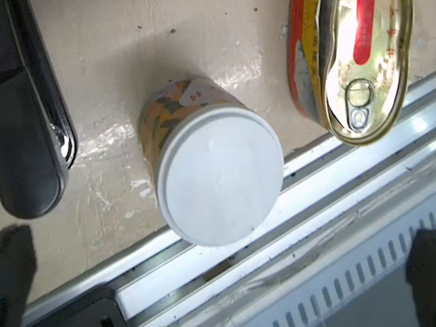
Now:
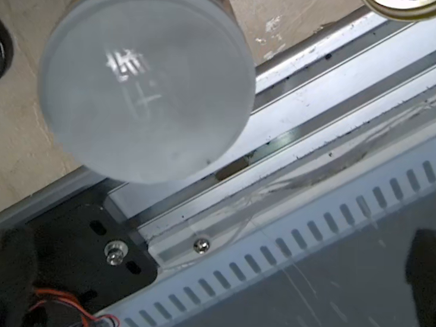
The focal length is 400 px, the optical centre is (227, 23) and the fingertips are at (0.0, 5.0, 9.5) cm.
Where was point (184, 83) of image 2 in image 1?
[246, 170]
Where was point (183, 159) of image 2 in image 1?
[237, 227]
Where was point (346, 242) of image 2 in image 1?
out of view
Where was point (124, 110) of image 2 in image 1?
[211, 186]
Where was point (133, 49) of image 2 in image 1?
[225, 147]
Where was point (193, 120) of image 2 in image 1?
[248, 196]
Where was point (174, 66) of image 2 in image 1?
[244, 159]
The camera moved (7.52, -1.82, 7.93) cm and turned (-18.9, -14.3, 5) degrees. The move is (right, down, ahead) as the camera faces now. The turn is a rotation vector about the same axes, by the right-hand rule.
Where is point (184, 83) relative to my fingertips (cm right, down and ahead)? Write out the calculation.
In image 1: (246, 170)
Lens distortion: small
Without the rotation = (246, 170) rotated by (18.9, 14.3, -5) degrees = (353, 28)
Disparity in x = 353 - 184 = 169 px
Pixels from centre = 353 - 227 = 126 px
Depth = (focal length · move right - pixels from centre · move ahead) / disparity = (400 · 7.52 - 126 · 7.93) / 169 = (3008 - 999.18) / 169 = 2008.82 / 169 = 11.9 cm
Right of the camera = (x - centre x) · depth / focal length = (184 - 227) · 11.9 / 400 = -1.3 cm
Down from the camera = (y - centre y) · depth / focal length = (83 - 23) · 11.9 / 400 = 1.8 cm
Offset = (right, down, depth) - fingertips = (-1.3, 1.8, 11.9) - (0.0, 5.0, 9.5) = (-1.3, -3.2, 2.4) cm
Between the fingers? no
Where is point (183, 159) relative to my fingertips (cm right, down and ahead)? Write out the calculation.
In image 1: (237, 227)
Lens distortion: small
Without the rotation = (237, 227) rotated by (18.9, 14.3, -5) degrees = (345, 79)
Disparity in x = 345 - 183 = 162 px
Pixels from centre = 345 - 227 = 118 px
Depth = (focal length · move right - pixels from centre · move ahead) / disparity = (400 · 7.52 - 118 · 7.93) / 162 = (3008 - 935.74) / 162 = 2072.26 / 162 = 12.8 cm
Right of the camera ≈ -1.4 cm
Down from the camera ≈ 4.1 cm
Offset = (right, down, depth) - fingertips = (-1.4, 4.1, 12.8) - (0.0, 5.0, 9.5) = (-1.4, -0.9, 3.3) cm
Between the fingers? no
